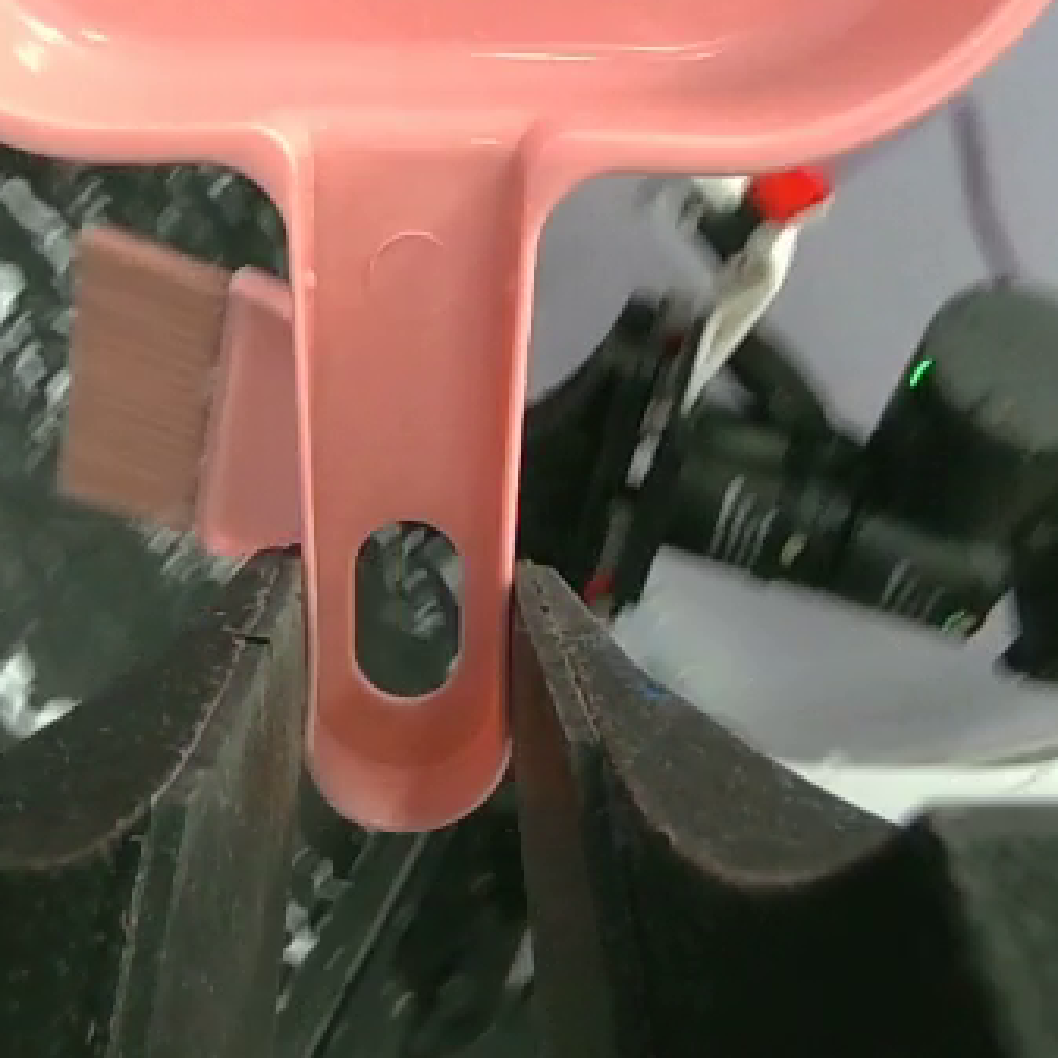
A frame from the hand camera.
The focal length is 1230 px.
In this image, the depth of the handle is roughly thirteen centimetres.
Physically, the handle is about eight centimetres in length.
